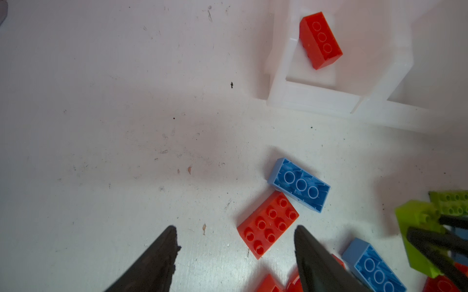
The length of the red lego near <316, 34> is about 6.9 cm.
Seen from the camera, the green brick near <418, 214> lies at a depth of 17.1 cm.
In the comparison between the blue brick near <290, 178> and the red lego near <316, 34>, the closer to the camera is the blue brick.
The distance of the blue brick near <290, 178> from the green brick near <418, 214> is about 13.3 cm.
